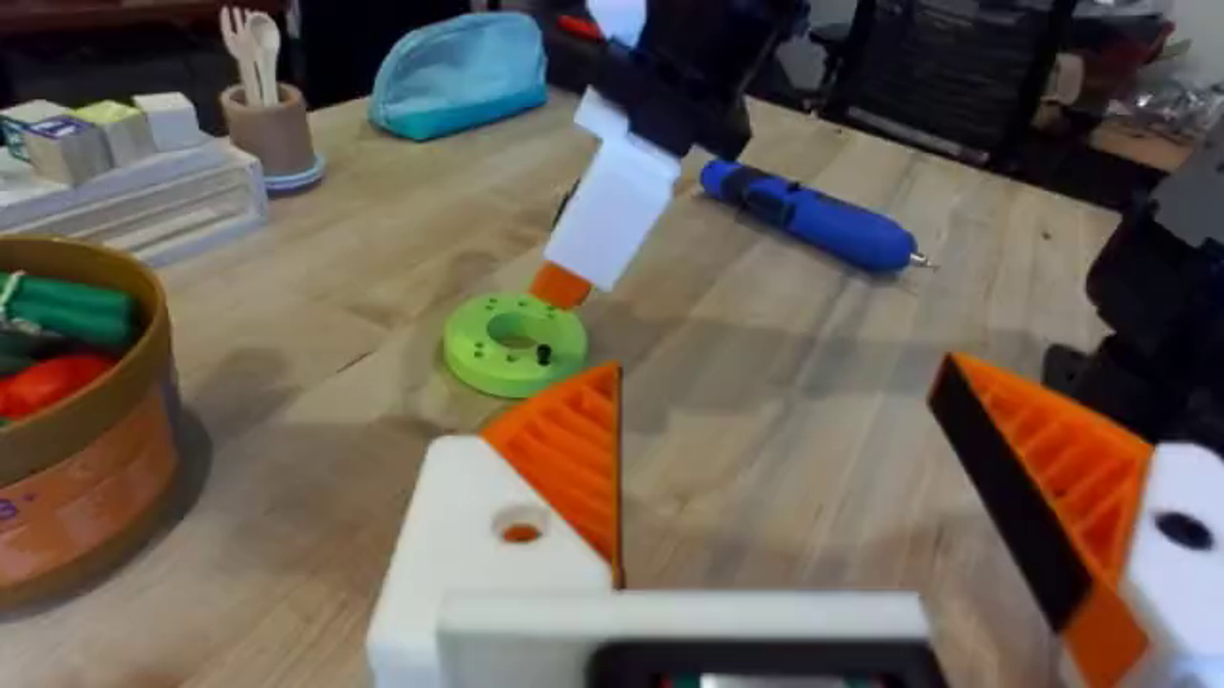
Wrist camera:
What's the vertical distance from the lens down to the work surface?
The camera is 0.280 m above the work surface.
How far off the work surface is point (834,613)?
Relative to the work surface, the height of point (834,613) is 0.213 m.
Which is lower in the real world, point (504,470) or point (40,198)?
Of point (504,470) and point (40,198), point (40,198) is lower.
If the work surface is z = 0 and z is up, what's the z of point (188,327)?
Measured up from the work surface, point (188,327) is at 0.000 m.
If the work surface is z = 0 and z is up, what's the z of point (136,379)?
Relative to the work surface, the height of point (136,379) is 0.089 m.
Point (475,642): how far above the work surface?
Point (475,642) is 0.199 m above the work surface.
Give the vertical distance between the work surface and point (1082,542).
Relative to the work surface, the height of point (1082,542) is 0.211 m.
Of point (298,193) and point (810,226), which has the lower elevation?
The one that's lower is point (298,193).
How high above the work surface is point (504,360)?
Relative to the work surface, the height of point (504,360) is 0.019 m.
